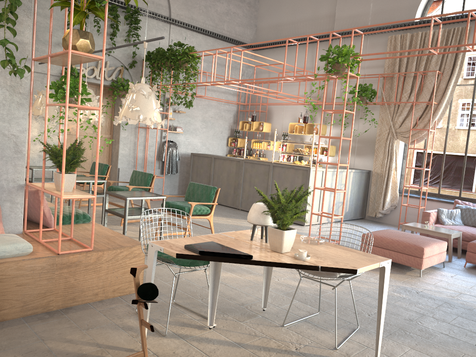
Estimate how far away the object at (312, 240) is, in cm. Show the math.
Endpoints: (300, 237), (325, 241)
Physical span ≈ 21.4 cm
Span in the image = √((325 − 300)² + (241 − 237)²) = 25 px
Focal length ≈ 410 px
Distance from the camera = focal length × physical span ÷ span in the image = 410 × 21.4 ÷ 25 = 351.0 cm
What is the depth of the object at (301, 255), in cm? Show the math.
Endpoints: (294, 255), (310, 255)
Physical span ≈ 11.3 cm
Span in the image = 310 − 294 = 16 px
Distance from the camera = focal length × physical span ÷ span in the image = 410 × 11.3 ÷ 16 = 289.6 cm
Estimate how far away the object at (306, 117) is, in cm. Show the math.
Endpoints: (307, 109), (305, 123)
Physical span ≈ 38.2 cm
Span in the image = √((307 − 305)² + (123 − 109)²) = 14 px
Distance from the camera = focal length × physical span ÷ span in the image = 410 × 38.2 ÷ 14 = 1118.7 cm
